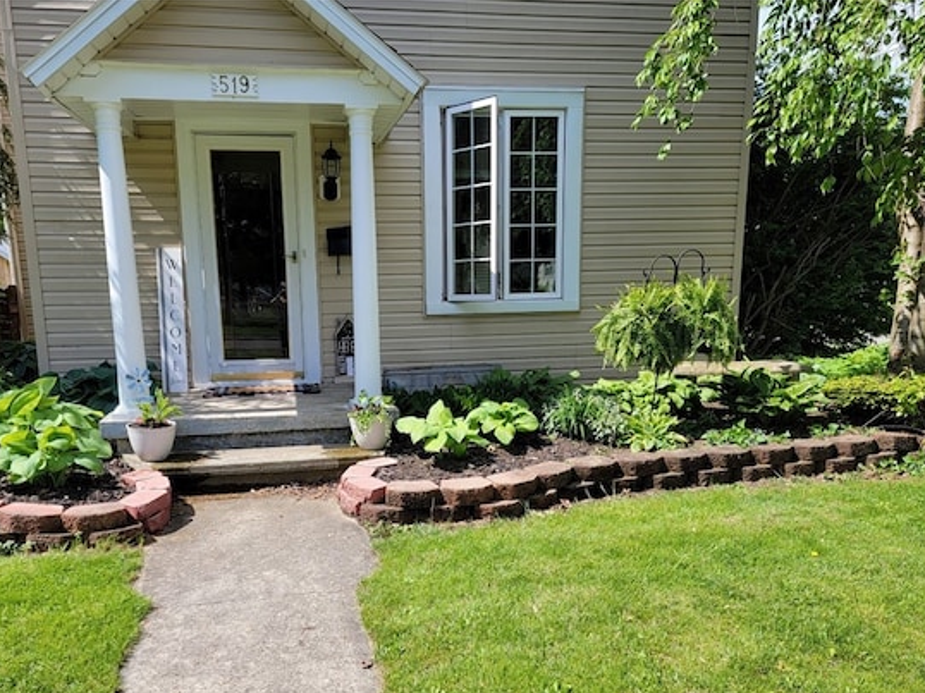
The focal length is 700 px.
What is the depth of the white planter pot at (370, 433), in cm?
487.1
